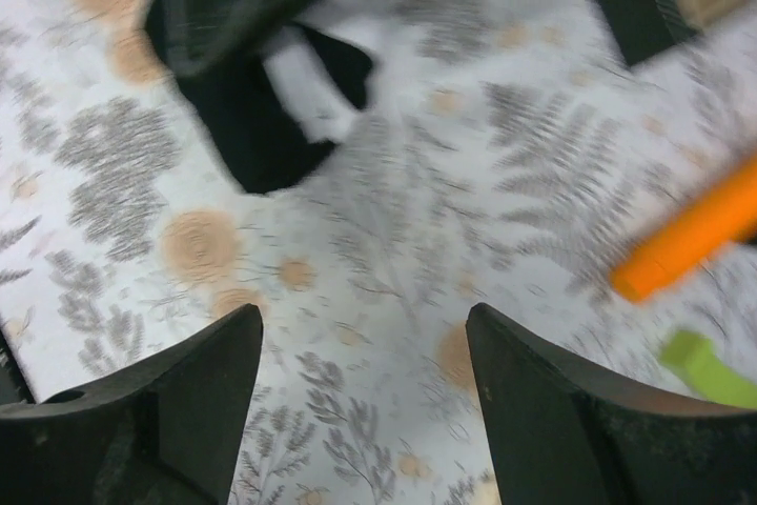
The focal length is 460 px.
**Determine if the end effector, advanced 11 cm along its pointing direction, would still be short of the floral table cover at (524, 153). Answer yes or no.**
Yes.

**How far across, left or right, is the orange stick at (722, 218) from the jaws? Roughly is fine.**
Right 21 cm.

**Along the gripper's forward direction, how far do the fingertips have left to the orange stick at (722, 218)? Roughly is fine.**
About 11 cm.

**Determine the left-right offset of the floral table cover at (524, 153) from the fingertips. Roughly is fine.**
Right 10 cm.

